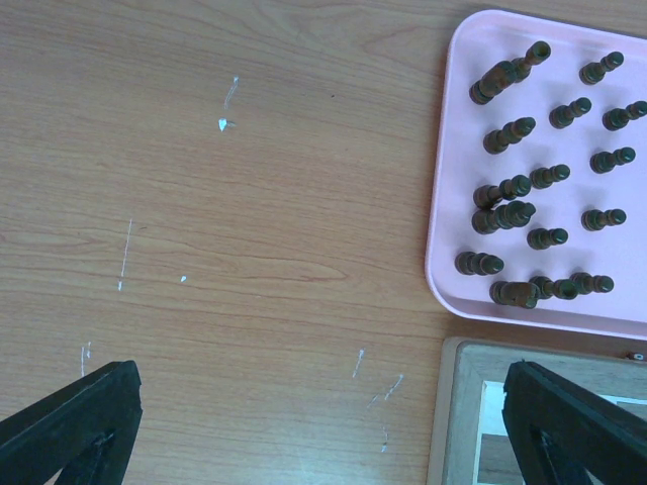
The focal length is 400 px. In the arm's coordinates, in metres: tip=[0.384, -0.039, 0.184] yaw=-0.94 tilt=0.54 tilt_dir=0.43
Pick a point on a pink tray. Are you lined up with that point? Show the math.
Pink tray: at (492, 35)
Spot straight below the gripper: (292, 320)
Gap right in the image ~ 0.146 m
Gap up in the image ~ 0.204 m
Image right, in the arm's axes = (cos(yaw), sin(yaw)) = (cos(-0.94), sin(-0.94)) = (0.590, -0.808)
Image up, in the arm's axes = (-sin(yaw), cos(yaw)) = (0.808, 0.590)
Move = gap right * image right + gap up * image up = 0.146 * (0.590, -0.808) + 0.204 * (0.808, 0.590) = (0.251, 0.002) m
New position = tip + move = (0.384, -0.039) + (0.251, 0.002) = (0.635, -0.037) m
Length of the move = sqrt(0.251**2 + 0.002**2) = 0.251 m
Lined up (within 0.02 m)? 0.251 >= 0.02, so no
